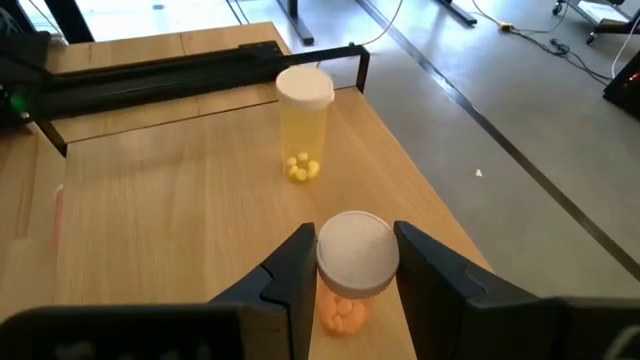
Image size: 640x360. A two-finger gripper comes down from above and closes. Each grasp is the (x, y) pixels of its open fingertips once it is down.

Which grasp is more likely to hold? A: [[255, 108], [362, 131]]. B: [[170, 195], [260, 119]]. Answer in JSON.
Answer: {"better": "A", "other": "finger_hits_object"}

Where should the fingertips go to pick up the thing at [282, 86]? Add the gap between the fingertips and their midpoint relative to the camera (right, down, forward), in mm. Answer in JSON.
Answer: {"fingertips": [[273, 93], [340, 174]], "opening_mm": 70, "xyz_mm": [-12, -26, 170]}

